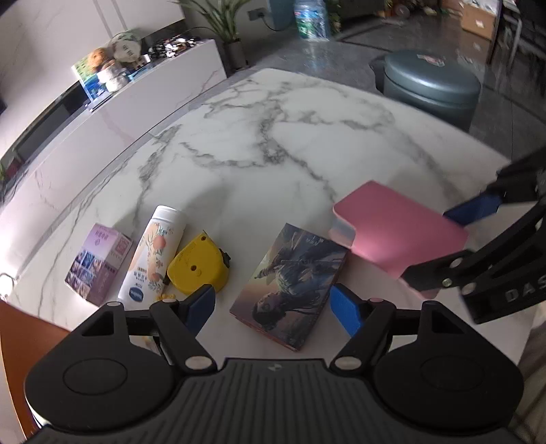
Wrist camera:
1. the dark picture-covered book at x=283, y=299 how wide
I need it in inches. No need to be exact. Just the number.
2
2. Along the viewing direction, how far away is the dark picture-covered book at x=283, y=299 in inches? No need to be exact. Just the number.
7
